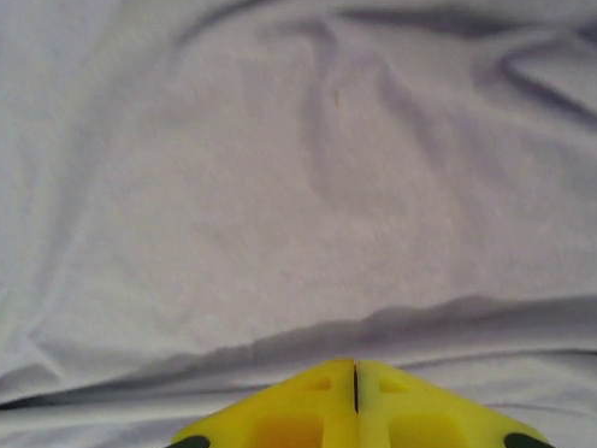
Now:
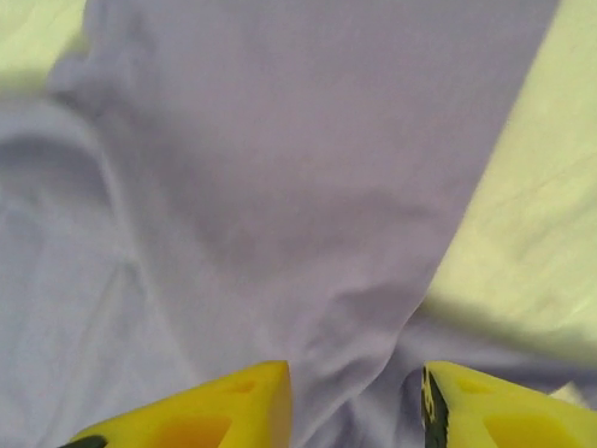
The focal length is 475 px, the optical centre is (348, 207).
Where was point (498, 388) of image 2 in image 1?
on the gripper
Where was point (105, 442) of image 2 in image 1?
on the gripper
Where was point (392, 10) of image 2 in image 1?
out of view
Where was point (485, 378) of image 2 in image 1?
on the gripper
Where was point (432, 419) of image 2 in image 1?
on the gripper
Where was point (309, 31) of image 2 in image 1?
out of view
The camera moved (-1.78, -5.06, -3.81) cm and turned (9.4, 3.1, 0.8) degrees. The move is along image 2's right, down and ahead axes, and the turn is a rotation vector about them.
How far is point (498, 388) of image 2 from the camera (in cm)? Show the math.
Match in image 1: it moves with the camera, so can't triangulate
Depth: about 7.7 cm
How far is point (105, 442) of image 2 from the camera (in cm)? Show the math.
Match in image 1: it moves with the camera, so can't triangulate
Depth: about 6.3 cm
